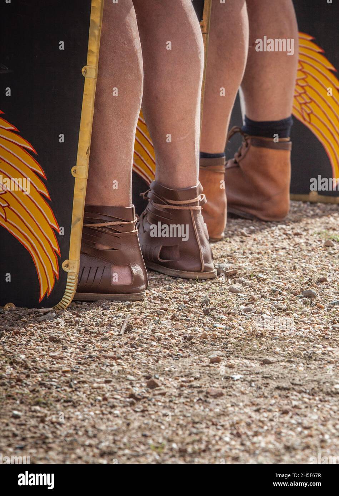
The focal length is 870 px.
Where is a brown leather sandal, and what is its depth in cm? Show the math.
Position in the image: (176, 232)
Edges: (158, 183), (189, 278)
Span in pixels = sqrt((189 - 158)**2 + (278 - 183)**2) = 100 px
Actual span ~ 16.7 cm
Distance from the camera = focal length * actual span / span in pixels = 870 * 16.7 / 100 = 145.3 cm
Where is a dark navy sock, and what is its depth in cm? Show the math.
Position in the image: (268, 128)
Edges: (241, 128), (290, 128)
Span in pixels = 290 - 241 = 49 px
Actual span ~ 10.5 cm
Distance from the camera = focal length * actual span / span in pixels = 870 * 10.5 / 49 = 186.4 cm
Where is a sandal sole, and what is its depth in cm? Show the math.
Position in the image: (180, 272)
Edges: (146, 266), (216, 277)
Span in pixels = sqrt((216 - 146)**2 + (277 - 266)**2) = 71 px
Actual span ~ 11.8 cm
Distance from the camera = focal length * actual span / span in pixels = 870 * 11.8 / 71 = 144.6 cm
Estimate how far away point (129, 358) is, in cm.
115.2
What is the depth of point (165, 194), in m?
1.446
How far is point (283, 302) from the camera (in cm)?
135.0
